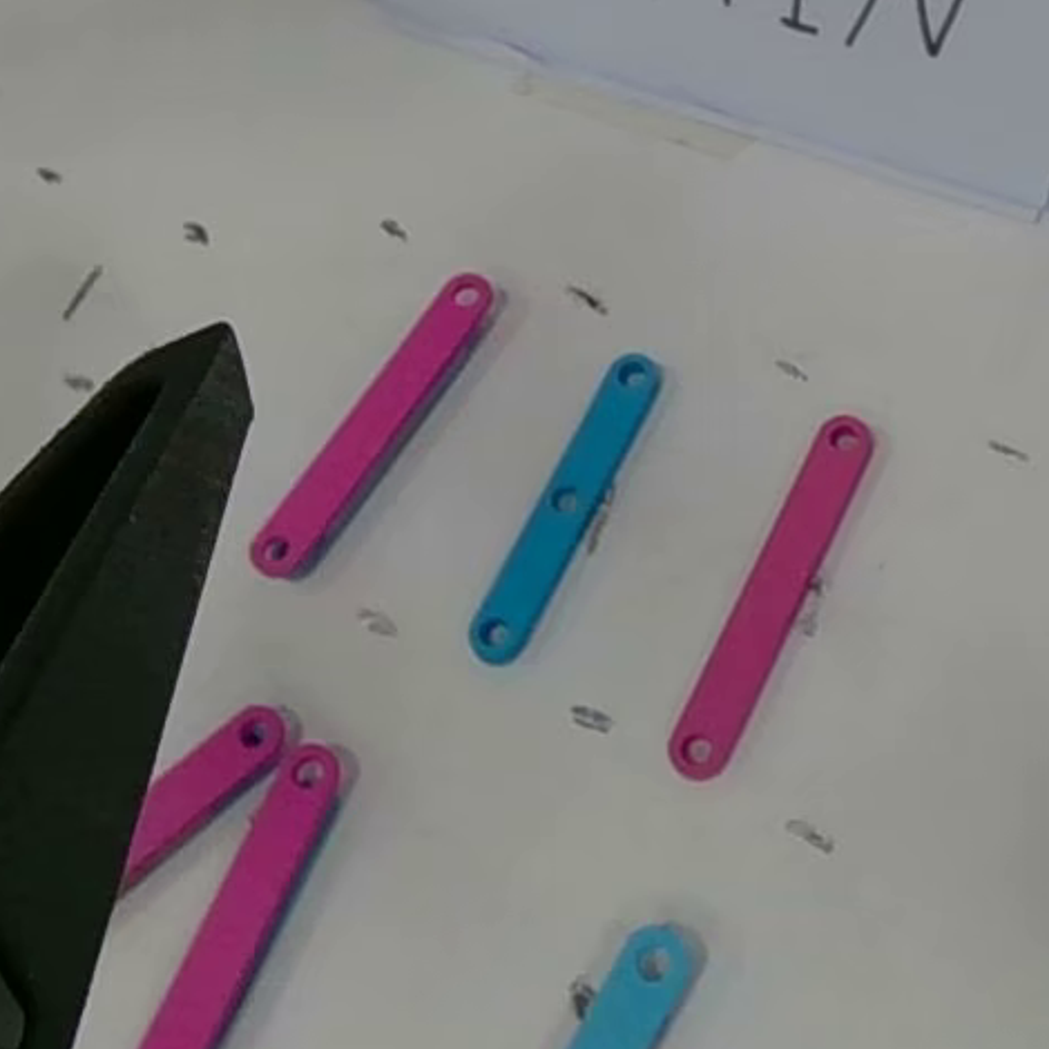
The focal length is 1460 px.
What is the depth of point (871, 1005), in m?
0.397
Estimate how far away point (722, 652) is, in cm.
44.9
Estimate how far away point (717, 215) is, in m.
0.542
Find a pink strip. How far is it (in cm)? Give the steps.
Position in the image: (737, 670)
Edges: (685, 777), (858, 419)
Size in pixels = sqrt((858 - 685)^2 + (777 - 419)^2) = 398 px
Real size: about 13.0 cm
Distance = focal length * real size / size in pixels = 1460 * 13.0 / 398 = 47.7 cm
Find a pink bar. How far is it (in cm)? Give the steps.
Position in the image: (320, 503)
Edges: (268, 573), (486, 280)
Size in pixels = sqrt((486 - 268)^2 + (573 - 280)^2) = 365 px
Real size: about 13.0 cm
Distance = focal length * real size / size in pixels = 1460 * 13.0 / 365 = 52.0 cm
